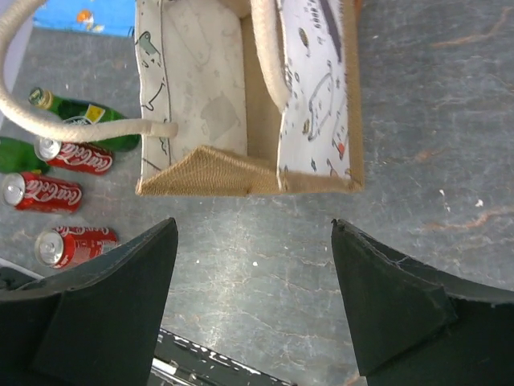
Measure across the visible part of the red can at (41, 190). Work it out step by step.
Real size ≈ 6.0 cm
Opposite edges: (40, 211), (43, 175)
Size in pixels = √((43 − 40)² + (211 − 175)²) = 36 px
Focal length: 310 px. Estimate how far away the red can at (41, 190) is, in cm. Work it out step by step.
Depth = focal length × real size / size in pixels = 310 × 6.0 / 36 = 51.7 cm
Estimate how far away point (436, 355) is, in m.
0.07
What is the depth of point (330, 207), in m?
0.47
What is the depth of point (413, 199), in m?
0.44
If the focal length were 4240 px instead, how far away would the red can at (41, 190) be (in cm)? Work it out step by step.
Depth = focal length × real size / size in pixels = 4240 × 6.0 / 36 = 706.7 cm
